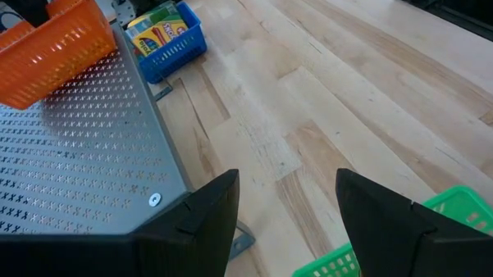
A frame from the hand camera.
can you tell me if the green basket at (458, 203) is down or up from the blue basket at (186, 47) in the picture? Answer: down
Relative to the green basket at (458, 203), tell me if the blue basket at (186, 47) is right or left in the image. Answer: left
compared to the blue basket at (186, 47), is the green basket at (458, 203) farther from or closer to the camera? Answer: closer
